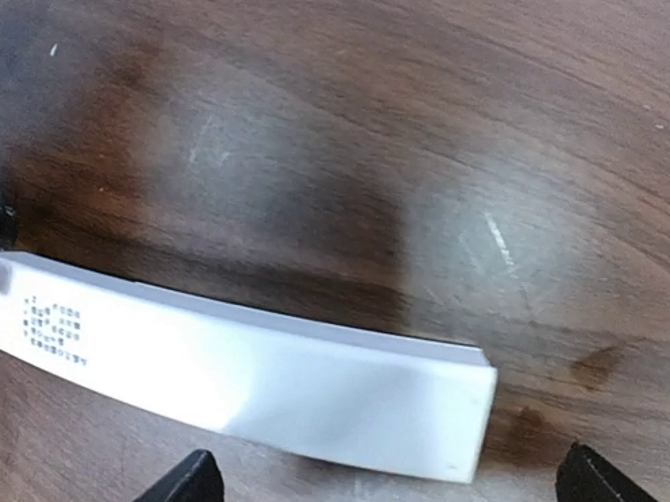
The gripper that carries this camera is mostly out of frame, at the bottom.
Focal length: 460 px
1. What is the two-direction offset between the gripper axis and the small printed block @ (56, 327)? Round it. Reply in plain English.
In the wrist camera view, aligning the jaws with the small printed block @ (56, 327) takes a move of 0.09 meters to the left and 0.02 meters up.
2. find the forward offset of the small printed block @ (56, 327) from the fingertips along the tool axis
Round it. Reply in plain English.
To be level with the small printed block @ (56, 327), the gripper must still advance 0.02 meters.
